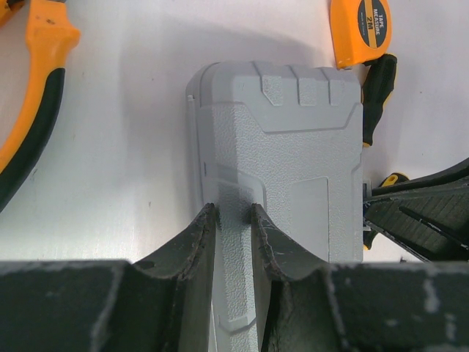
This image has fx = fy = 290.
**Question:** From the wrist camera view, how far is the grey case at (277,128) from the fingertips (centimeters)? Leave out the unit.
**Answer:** 5.1

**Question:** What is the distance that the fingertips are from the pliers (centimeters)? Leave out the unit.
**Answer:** 11.4

